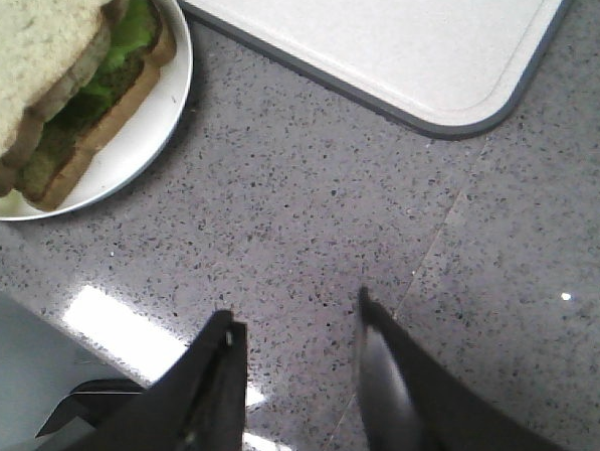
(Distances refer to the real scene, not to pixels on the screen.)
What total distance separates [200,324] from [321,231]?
0.272 feet

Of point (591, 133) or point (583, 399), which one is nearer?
point (583, 399)

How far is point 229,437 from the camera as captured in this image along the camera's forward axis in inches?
3.76

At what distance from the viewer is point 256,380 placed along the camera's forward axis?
258 mm

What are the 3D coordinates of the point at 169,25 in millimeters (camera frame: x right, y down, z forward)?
(-81, -124, 303)

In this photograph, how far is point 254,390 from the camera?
0.257 meters

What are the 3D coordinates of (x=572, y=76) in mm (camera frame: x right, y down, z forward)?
(163, -90, 301)

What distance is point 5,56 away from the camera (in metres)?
0.239

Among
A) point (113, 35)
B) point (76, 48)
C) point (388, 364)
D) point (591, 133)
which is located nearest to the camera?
point (388, 364)

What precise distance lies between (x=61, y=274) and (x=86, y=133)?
8.0cm

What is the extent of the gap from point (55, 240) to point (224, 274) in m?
0.099

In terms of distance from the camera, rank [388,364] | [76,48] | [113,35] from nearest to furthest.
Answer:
[388,364], [76,48], [113,35]

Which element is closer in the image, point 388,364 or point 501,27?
point 388,364

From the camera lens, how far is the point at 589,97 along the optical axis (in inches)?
11.68

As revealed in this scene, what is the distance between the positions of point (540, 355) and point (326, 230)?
0.412ft

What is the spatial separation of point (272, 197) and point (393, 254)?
0.075 m

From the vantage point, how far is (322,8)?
1.022 feet

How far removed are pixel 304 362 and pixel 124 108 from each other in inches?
6.93

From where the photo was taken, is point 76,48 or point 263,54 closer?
point 76,48

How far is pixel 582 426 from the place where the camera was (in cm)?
24.9

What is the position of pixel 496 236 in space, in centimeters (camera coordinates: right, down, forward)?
(10.8, 0.6, 27.5)

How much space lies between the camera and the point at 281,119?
0.298 m

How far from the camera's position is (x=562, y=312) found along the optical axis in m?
0.264
